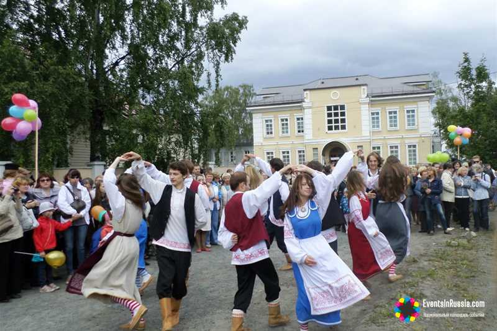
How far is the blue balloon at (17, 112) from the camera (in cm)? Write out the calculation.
Edge pixels: (8, 109), (23, 114)
Physical size ≈ 35.9 cm
Apparent size = √((23 − 8)² + (114 − 109)²) = 16 px
Focal length ≈ 400 px
Depth = focal length × physical size / apparent size = 400 × 35.9 / 16 = 897.5 cm
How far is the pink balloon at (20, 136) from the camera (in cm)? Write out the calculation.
Edge pixels: (11, 133), (26, 138)
Physical size ≈ 35.6 cm
Apparent size = √((26 − 11)² + (138 − 133)²) = 16 px
Depth = focal length × physical size / apparent size = 400 × 35.6 / 16 = 890.0 cm
